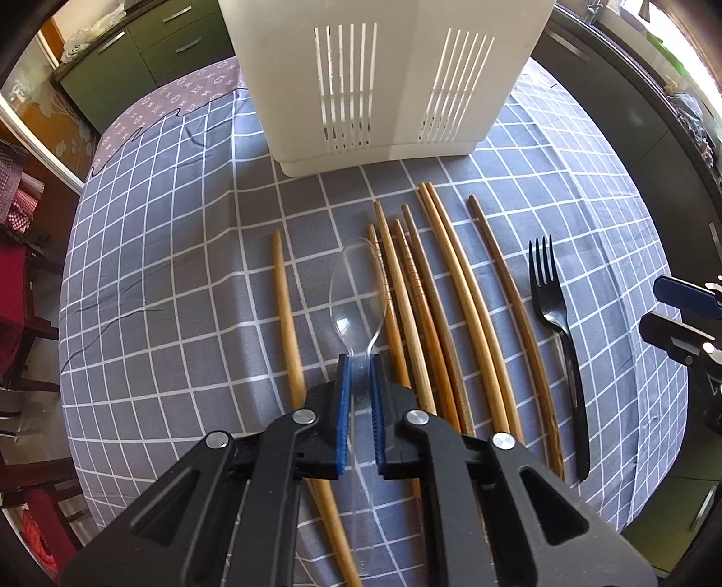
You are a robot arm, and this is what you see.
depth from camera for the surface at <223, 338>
Somewhere near 5.2 in.
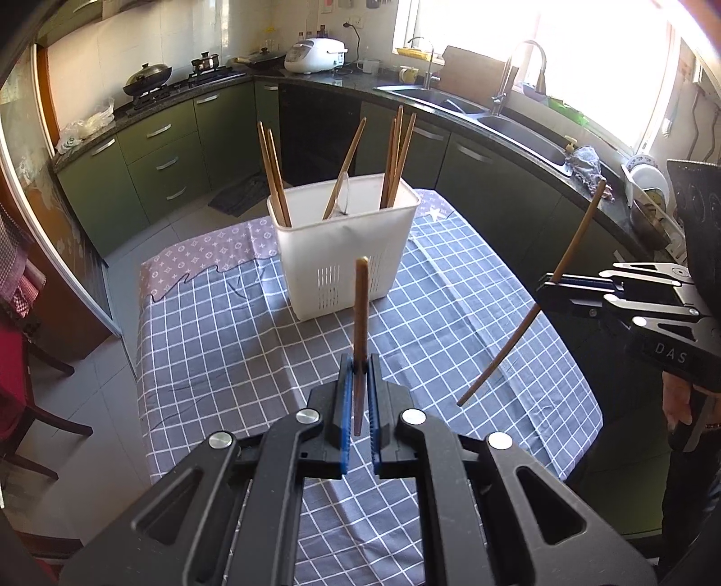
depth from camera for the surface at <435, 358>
Somewhere near 13.3 in.
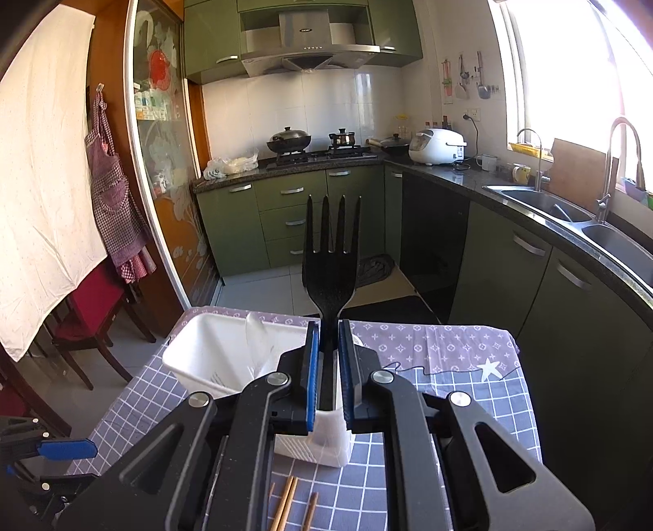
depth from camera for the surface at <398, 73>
Somewhere near 65.8 in.
